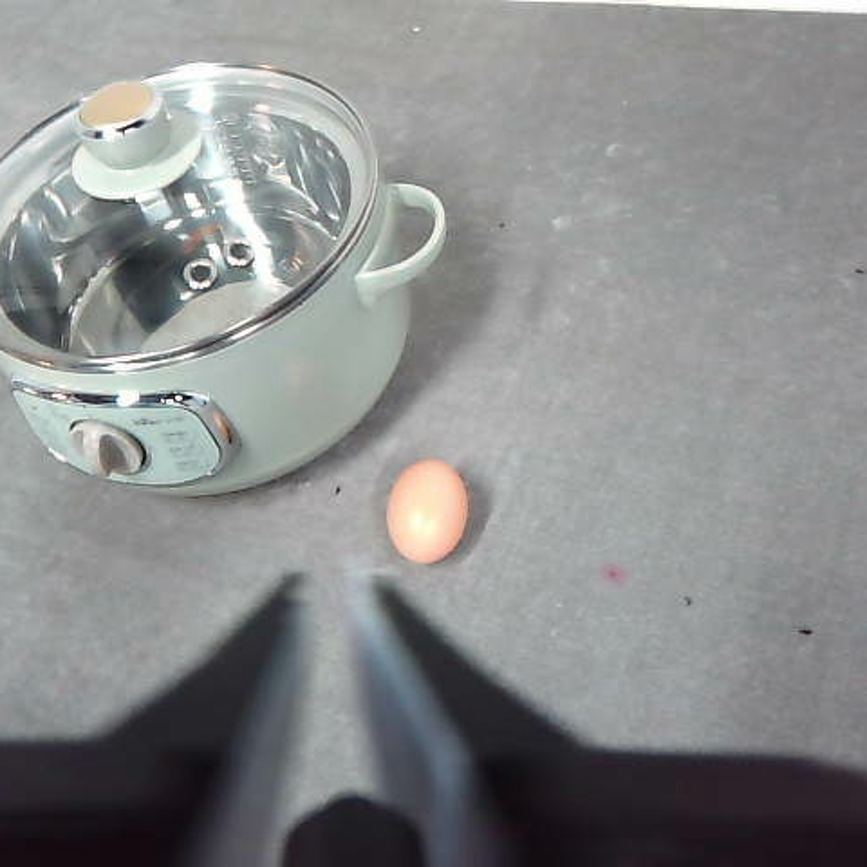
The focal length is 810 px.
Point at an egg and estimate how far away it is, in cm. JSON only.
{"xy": [427, 513], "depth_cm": 41.8}
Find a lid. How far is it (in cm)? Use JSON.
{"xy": [174, 208], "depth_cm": 51.4}
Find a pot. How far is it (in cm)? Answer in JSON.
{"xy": [177, 271], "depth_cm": 53.7}
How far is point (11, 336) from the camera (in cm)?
41.6
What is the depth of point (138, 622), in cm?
45.0
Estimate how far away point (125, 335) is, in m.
0.523
